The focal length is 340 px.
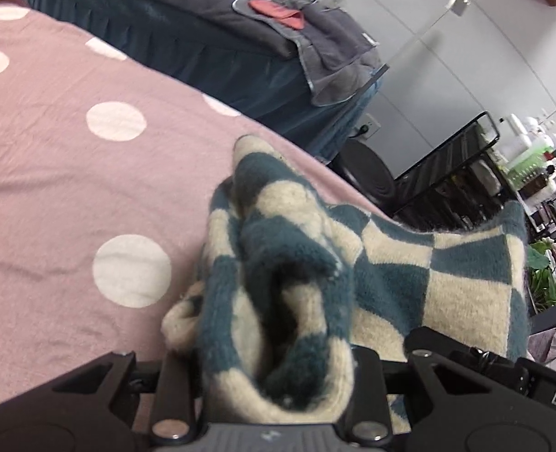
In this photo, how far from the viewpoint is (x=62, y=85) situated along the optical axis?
307 mm

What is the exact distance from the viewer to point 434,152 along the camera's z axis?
1.282m

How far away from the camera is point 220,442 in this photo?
0.177ft

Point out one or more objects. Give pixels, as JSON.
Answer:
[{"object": "checked knit garment", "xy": [380, 248]}]

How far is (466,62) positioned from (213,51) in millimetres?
956

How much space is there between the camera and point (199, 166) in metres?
0.365

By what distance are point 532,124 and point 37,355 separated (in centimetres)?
143.2

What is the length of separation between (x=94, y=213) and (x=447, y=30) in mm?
1322

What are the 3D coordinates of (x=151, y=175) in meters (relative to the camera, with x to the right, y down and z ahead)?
(-0.125, -0.052, 0.320)

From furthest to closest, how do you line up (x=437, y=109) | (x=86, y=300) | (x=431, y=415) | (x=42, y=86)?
(x=437, y=109) > (x=42, y=86) > (x=86, y=300) > (x=431, y=415)

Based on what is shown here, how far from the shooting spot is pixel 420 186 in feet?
3.560

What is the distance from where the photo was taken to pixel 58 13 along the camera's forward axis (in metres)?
0.785

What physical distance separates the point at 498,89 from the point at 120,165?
4.401 feet

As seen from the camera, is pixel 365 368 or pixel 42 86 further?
pixel 42 86

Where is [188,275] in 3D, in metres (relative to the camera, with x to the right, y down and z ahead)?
(-0.076, 0.041, 0.280)

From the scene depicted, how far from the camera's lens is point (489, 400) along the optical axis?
0.060m

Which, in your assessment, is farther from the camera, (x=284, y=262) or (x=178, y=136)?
(x=178, y=136)

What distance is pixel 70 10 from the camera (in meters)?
0.772
